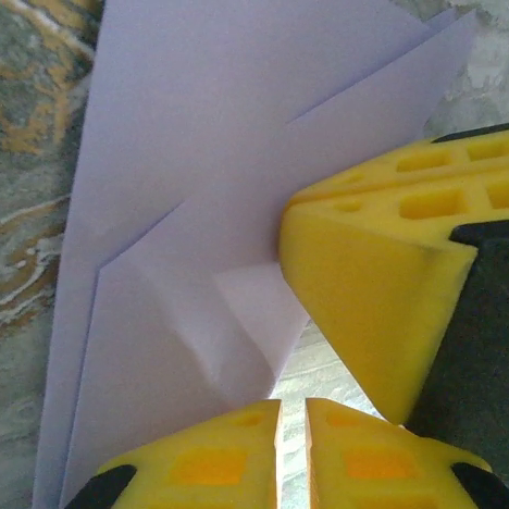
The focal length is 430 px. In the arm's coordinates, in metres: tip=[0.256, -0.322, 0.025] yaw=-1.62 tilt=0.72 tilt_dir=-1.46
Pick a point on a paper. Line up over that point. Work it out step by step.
Paper: at (226, 103)
Where the gripper would land: (264, 400)
Error right in the image ≈ -0.007 m
Error up in the image ≈ 0.066 m
Image right, in the arm's axes = (cos(yaw), sin(yaw)) = (cos(-1.62), sin(-1.62)) = (-0.049, -0.999)
Image up, in the arm's axes = (-sin(yaw), cos(yaw)) = (0.999, -0.049)
Move = error right × image right + error up × image up = -0.007 × (-0.049, -0.999) + 0.066 × (0.999, -0.049) = (0.066, 0.004) m
Goal = tip + move = (0.256, -0.322) + (0.066, 0.004) = (0.322, -0.318) m
Distance to move = √(0.066² + 0.004²) = 0.066 m
Lined up before the move (within 0.02 m)? 0.066 ≥ 0.02, so no
